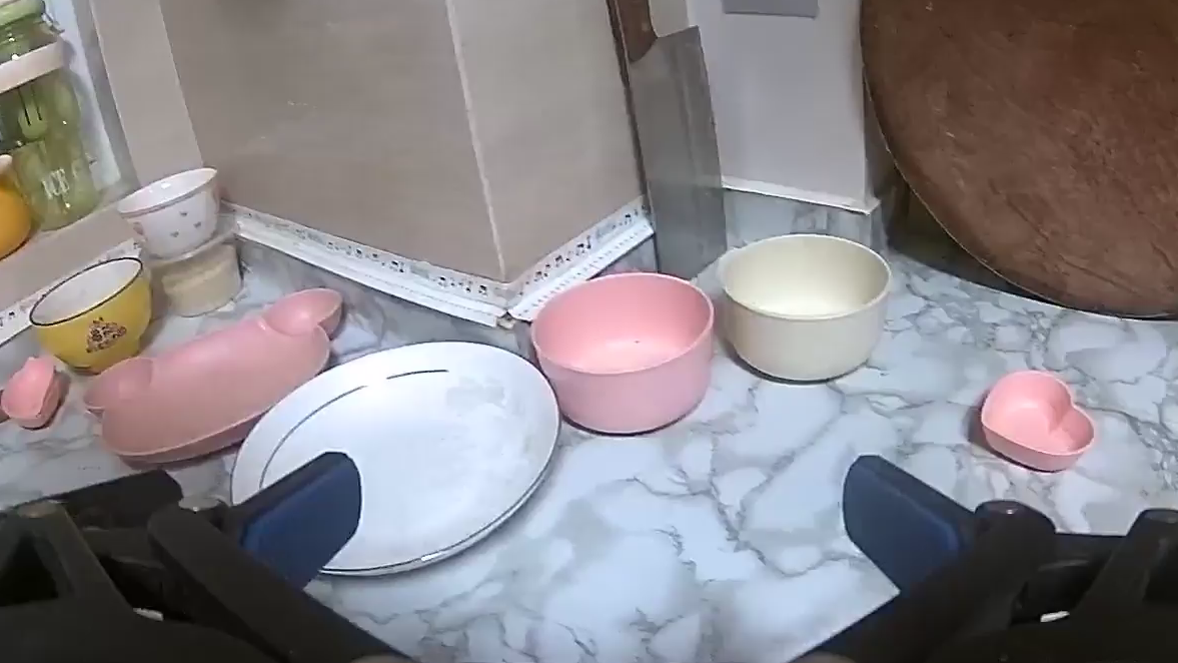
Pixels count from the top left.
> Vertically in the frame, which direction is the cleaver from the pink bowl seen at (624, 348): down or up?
up
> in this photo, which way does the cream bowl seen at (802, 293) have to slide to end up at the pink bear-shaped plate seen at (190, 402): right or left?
left
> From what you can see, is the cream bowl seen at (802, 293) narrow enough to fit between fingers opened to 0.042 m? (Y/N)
N
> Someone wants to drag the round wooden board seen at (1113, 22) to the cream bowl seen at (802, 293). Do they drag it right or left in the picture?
left
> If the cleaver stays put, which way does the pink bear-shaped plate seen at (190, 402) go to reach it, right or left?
right
